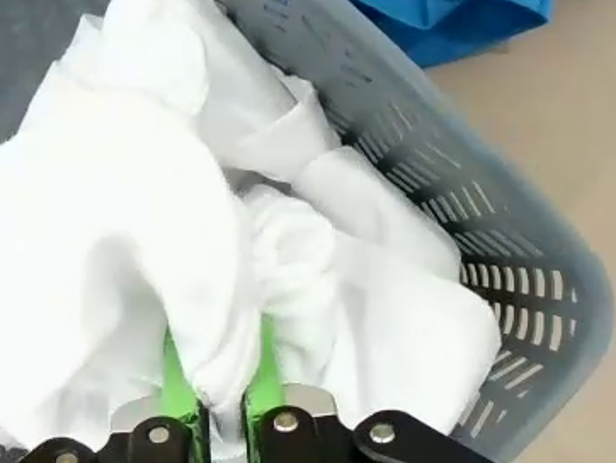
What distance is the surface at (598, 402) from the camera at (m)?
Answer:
approx. 0.286 m
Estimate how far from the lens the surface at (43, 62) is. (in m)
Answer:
approx. 0.276 m
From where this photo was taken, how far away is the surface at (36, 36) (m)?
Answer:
approx. 0.276 m
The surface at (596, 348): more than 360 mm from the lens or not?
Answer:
nope
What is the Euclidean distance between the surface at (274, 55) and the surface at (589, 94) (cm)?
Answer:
approx. 16.7 cm
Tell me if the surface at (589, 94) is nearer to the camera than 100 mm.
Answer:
nope
